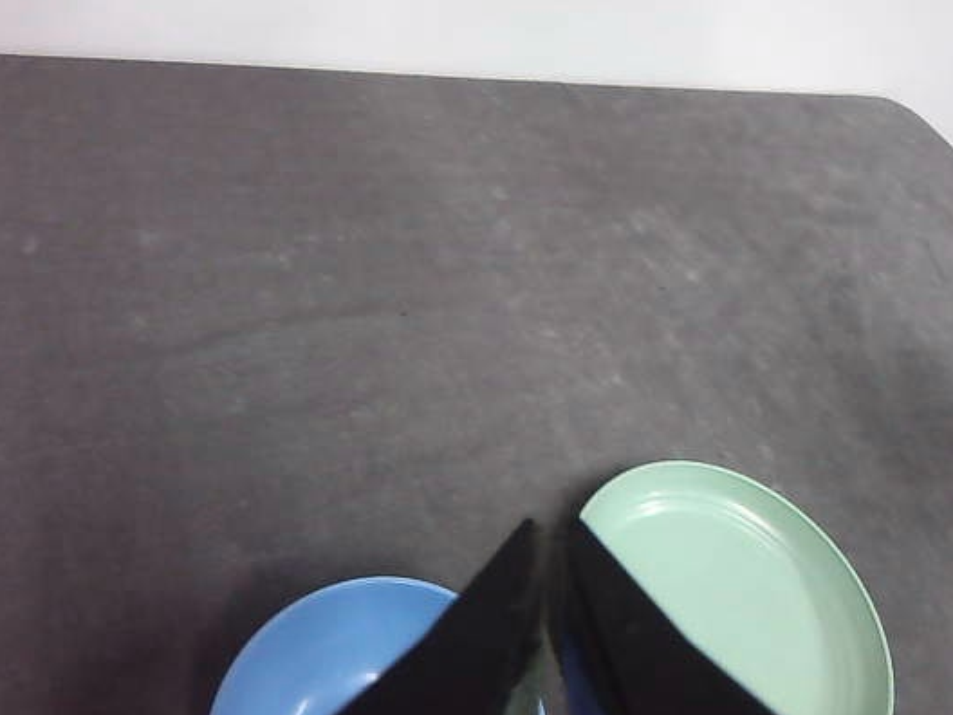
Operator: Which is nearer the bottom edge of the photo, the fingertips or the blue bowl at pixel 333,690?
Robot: the blue bowl at pixel 333,690
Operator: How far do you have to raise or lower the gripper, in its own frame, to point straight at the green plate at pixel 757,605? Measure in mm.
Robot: 245 millimeters down
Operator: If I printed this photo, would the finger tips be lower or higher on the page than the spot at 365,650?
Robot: higher
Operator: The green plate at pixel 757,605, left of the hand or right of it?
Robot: right
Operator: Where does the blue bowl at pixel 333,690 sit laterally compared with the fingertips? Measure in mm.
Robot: 103 millimeters left
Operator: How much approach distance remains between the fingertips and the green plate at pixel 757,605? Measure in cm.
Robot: 29.9 centimeters
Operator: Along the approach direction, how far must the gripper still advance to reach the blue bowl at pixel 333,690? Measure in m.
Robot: 0.196 meters
